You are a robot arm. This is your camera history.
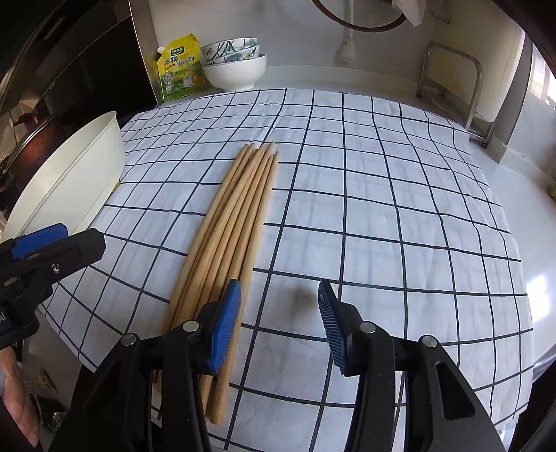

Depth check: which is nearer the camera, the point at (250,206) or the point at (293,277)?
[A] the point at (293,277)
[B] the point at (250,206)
[A] the point at (293,277)
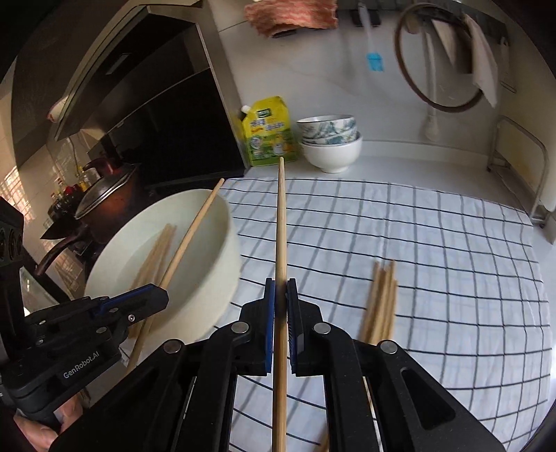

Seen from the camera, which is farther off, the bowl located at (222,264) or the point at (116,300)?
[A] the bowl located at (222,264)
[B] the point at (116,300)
[A] the bowl located at (222,264)
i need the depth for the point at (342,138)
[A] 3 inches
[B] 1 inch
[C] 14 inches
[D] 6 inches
[C] 14 inches
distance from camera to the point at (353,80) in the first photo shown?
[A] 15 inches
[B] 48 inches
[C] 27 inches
[A] 15 inches
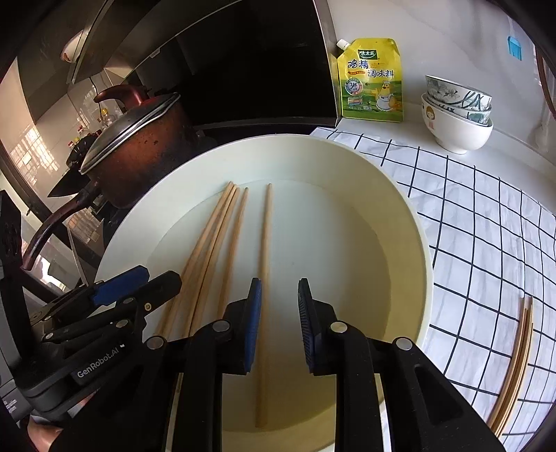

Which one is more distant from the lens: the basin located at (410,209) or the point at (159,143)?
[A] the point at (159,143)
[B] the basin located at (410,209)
[A] the point at (159,143)
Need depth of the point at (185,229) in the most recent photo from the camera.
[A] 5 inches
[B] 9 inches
[B] 9 inches
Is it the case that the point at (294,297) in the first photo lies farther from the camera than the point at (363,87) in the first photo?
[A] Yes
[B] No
[B] No
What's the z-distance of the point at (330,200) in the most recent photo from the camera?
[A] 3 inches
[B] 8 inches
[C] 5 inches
[B] 8 inches
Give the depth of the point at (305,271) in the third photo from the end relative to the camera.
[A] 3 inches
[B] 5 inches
[B] 5 inches
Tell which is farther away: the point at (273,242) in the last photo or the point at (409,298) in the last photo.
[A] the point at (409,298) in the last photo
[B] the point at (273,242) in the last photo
[B] the point at (273,242) in the last photo
